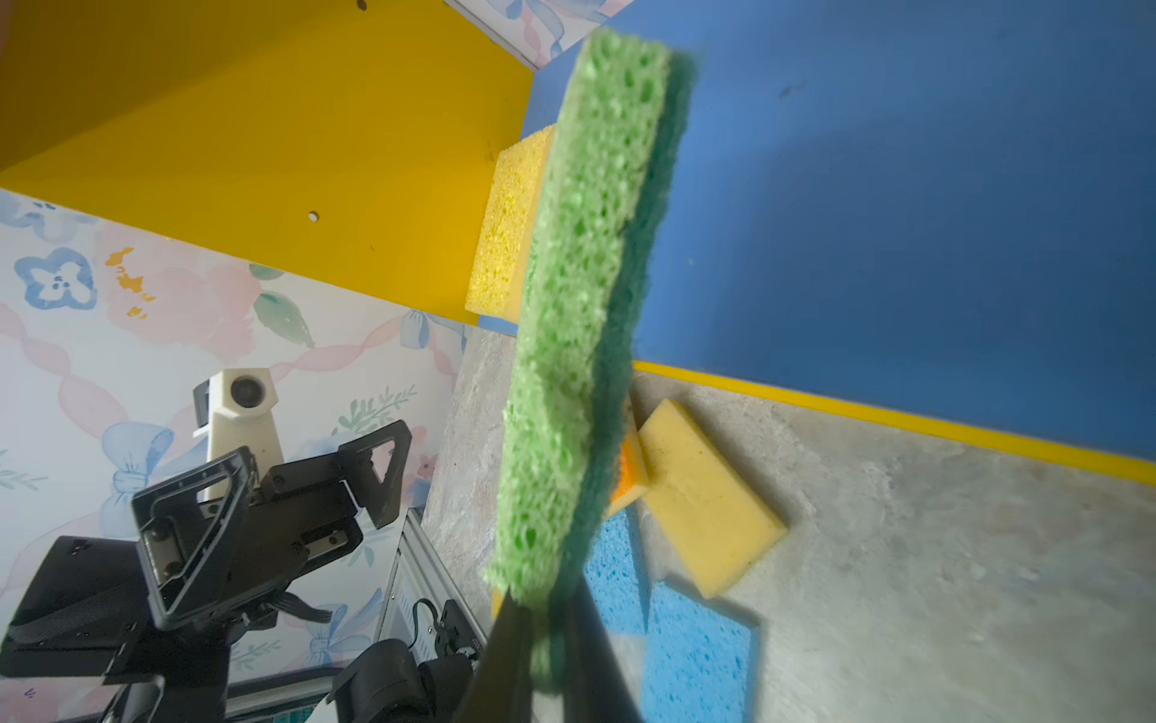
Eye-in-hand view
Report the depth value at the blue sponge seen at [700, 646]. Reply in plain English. The camera is separated from the blue sponge seen at [700, 646] by 10.7 in.
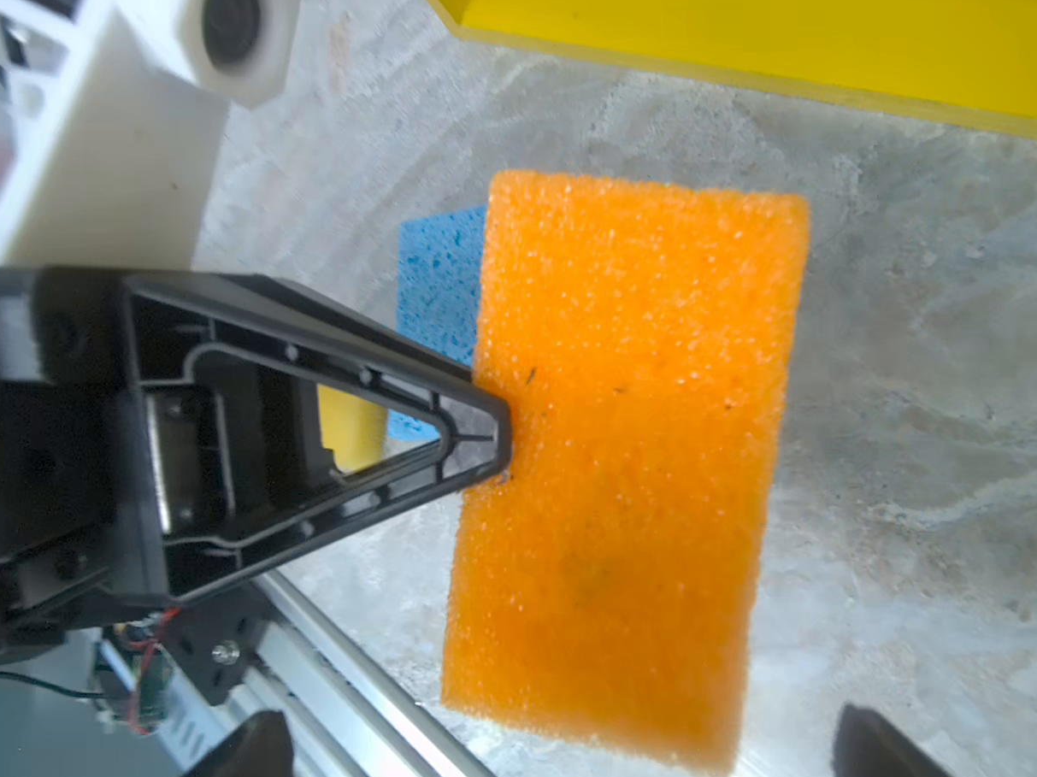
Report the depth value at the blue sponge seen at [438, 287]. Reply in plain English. The camera is separated from the blue sponge seen at [438, 287] by 12.8 in.
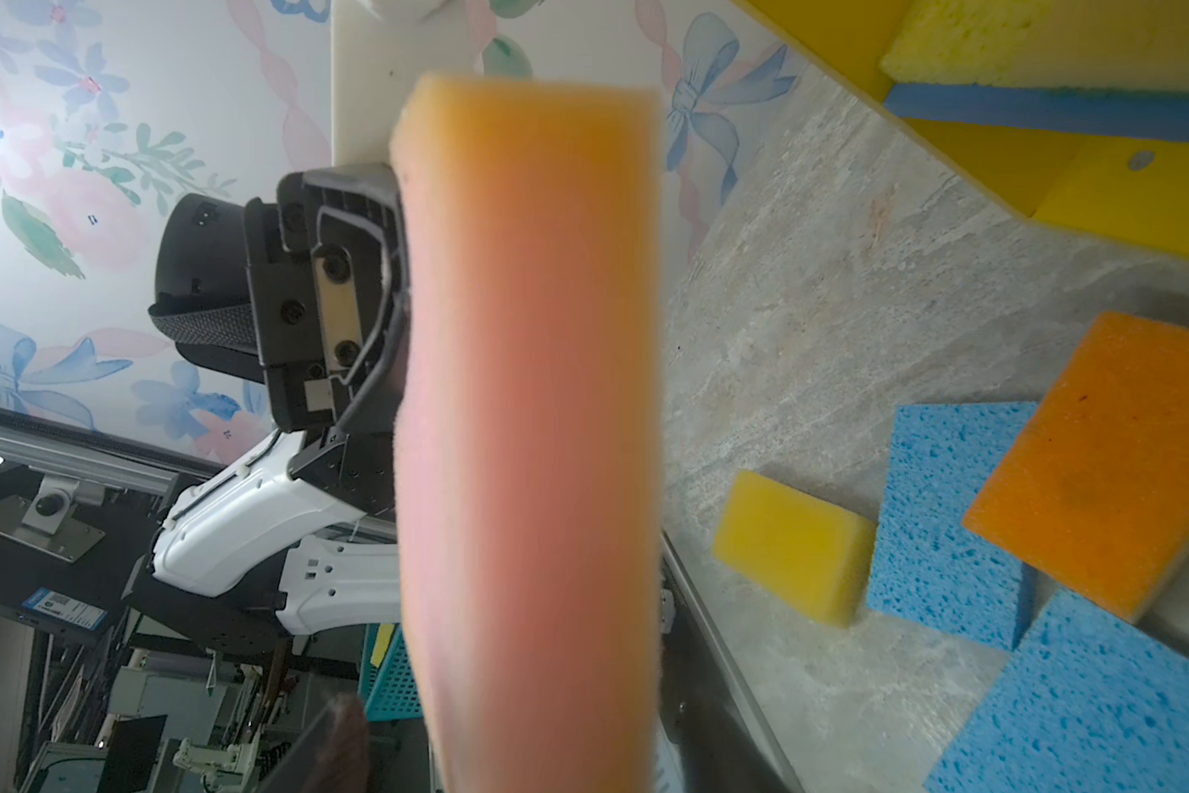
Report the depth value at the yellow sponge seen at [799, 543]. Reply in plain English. The camera is separated from the yellow sponge seen at [799, 543] by 15.3 in.
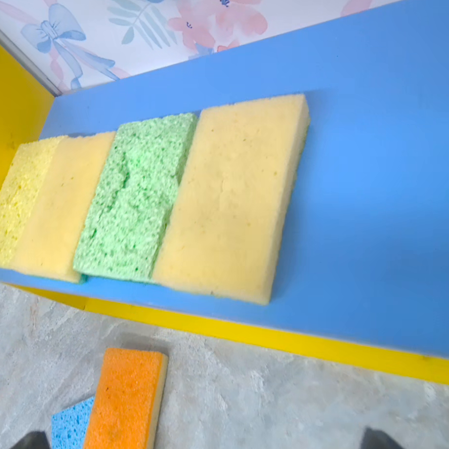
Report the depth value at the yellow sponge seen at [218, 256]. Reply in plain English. The camera is separated from the yellow sponge seen at [218, 256] by 7.0 in.
